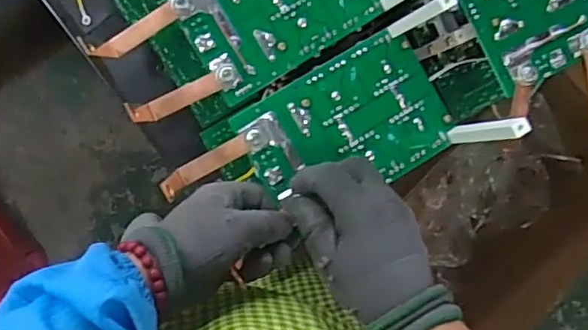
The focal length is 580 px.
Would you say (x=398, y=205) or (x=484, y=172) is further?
(x=484, y=172)

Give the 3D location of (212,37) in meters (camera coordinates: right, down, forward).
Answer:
(-0.066, -0.102, 0.457)

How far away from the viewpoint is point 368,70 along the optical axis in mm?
489

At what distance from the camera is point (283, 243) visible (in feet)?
1.49

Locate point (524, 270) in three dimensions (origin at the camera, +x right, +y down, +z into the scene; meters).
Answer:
(0.431, 0.198, 1.181)

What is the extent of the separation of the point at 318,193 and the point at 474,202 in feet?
3.16

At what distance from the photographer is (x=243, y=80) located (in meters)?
0.46

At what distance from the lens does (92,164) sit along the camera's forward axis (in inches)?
48.40

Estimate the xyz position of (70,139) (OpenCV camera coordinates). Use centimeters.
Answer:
(-48.5, -5.6, 120.6)

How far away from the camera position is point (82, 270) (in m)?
0.34

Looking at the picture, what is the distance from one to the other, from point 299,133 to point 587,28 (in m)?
0.27

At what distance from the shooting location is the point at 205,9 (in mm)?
452

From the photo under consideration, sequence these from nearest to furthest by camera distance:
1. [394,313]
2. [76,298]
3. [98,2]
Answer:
[76,298], [394,313], [98,2]

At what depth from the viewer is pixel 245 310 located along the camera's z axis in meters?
0.44

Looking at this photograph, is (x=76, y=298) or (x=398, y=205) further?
(x=398, y=205)

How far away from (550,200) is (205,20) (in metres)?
1.02

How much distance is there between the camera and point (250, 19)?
18.20 inches

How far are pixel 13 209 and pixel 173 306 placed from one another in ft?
3.13

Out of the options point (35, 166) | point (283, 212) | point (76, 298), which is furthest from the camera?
point (35, 166)

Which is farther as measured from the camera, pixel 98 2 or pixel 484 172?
pixel 484 172

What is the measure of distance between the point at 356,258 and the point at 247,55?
0.587 ft

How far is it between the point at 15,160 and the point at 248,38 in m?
0.92

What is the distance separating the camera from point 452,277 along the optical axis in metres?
1.27
